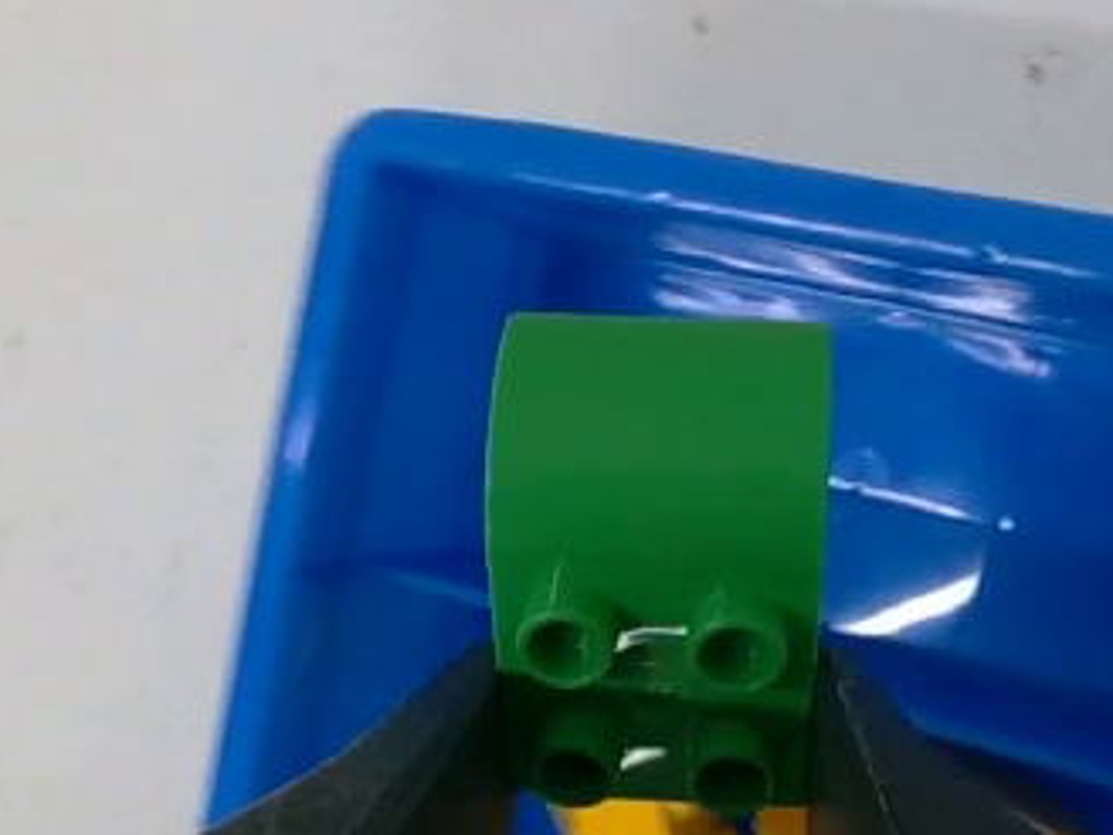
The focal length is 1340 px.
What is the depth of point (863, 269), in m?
0.275
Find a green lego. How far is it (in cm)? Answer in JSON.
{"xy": [656, 446], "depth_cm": 13.0}
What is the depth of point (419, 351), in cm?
28.2
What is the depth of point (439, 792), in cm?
10.3
